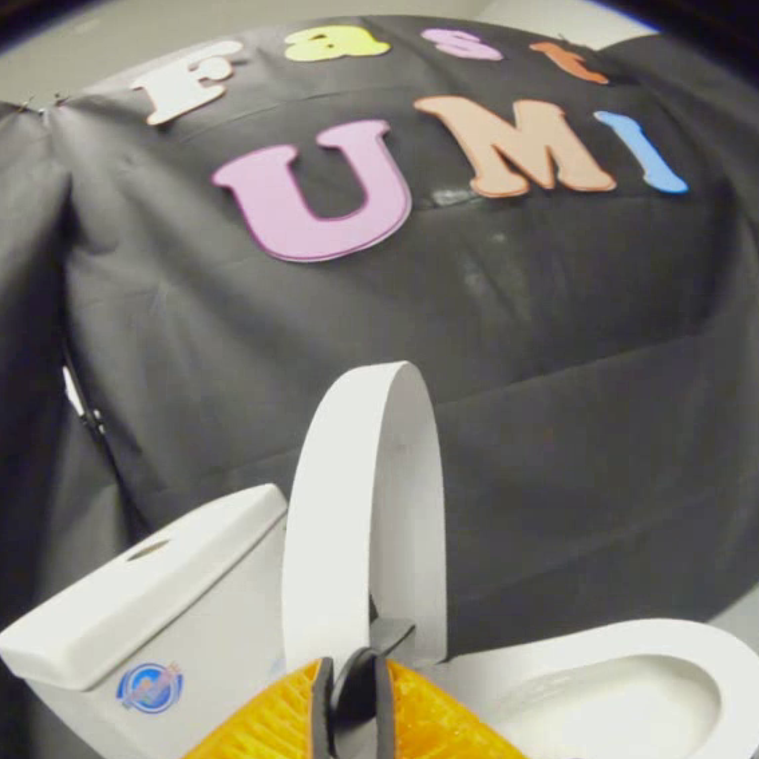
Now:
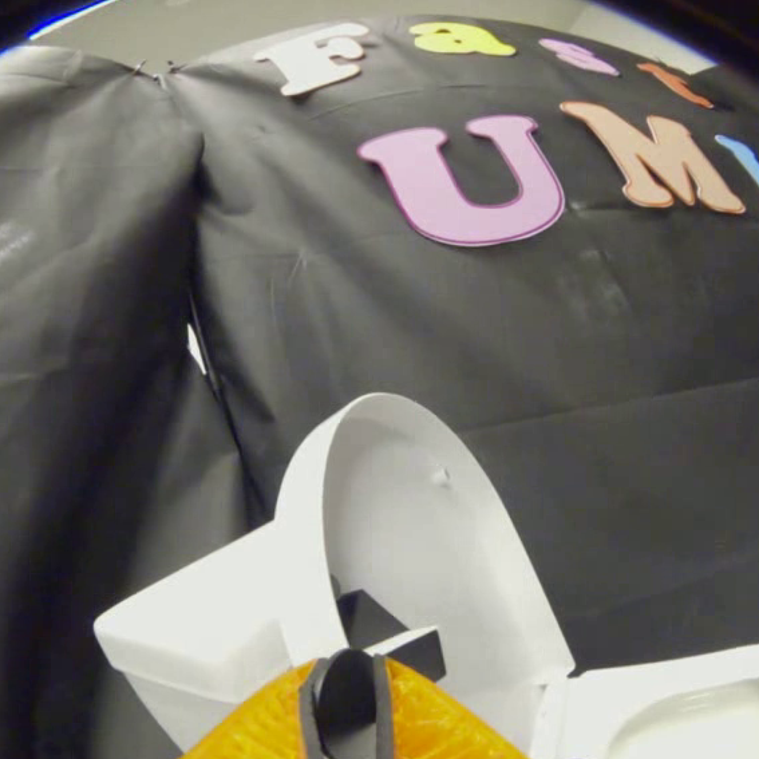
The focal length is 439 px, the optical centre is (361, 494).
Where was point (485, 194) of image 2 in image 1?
[331, 207]
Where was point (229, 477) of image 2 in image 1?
[111, 505]
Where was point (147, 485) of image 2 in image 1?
[39, 523]
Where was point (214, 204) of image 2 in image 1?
[82, 245]
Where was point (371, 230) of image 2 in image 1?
[226, 256]
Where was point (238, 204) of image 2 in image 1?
[105, 242]
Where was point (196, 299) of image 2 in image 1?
[68, 343]
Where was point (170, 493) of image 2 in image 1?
[60, 528]
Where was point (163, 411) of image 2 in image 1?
[48, 453]
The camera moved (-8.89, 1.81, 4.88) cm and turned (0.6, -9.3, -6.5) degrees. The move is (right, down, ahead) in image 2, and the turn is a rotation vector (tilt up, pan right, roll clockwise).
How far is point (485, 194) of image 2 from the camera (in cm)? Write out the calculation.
Same point in image 1: (331, 207)
Lens distortion: too large to triangulate
Depth by eye ≈ 49.6 cm
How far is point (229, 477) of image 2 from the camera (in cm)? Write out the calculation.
Same point in image 1: (111, 505)
Lens distortion: too large to triangulate
Depth by eye ≈ 56.1 cm
